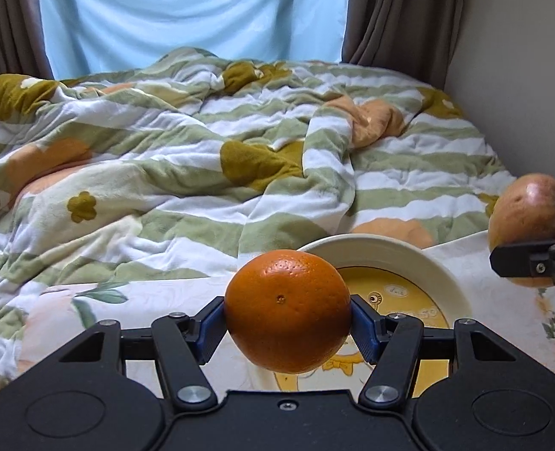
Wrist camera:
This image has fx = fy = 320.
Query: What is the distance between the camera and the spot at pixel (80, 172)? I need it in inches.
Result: The depth is 22.4 in.
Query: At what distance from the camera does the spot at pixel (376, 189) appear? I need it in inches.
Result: Its depth is about 25.6 in.
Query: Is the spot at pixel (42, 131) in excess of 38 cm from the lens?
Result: yes
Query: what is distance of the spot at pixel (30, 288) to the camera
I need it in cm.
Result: That's 45.4 cm.
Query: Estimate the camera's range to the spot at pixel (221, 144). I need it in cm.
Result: 62.3 cm, roughly.
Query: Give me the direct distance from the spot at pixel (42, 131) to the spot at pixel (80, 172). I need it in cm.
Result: Best guess: 21.1 cm.
